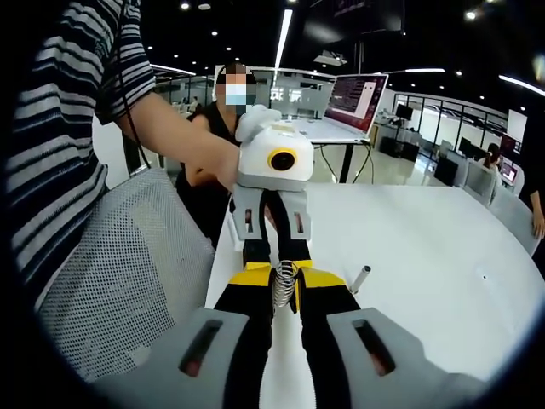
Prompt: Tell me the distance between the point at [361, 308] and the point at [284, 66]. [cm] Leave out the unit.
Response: 606

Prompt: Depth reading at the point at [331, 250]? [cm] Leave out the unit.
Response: 33

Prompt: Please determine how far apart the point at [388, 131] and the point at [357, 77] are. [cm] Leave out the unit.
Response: 440

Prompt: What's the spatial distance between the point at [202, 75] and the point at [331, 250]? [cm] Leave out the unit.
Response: 598

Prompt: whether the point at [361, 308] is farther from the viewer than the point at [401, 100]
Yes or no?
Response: no

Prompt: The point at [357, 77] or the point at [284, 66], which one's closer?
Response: point at [357, 77]

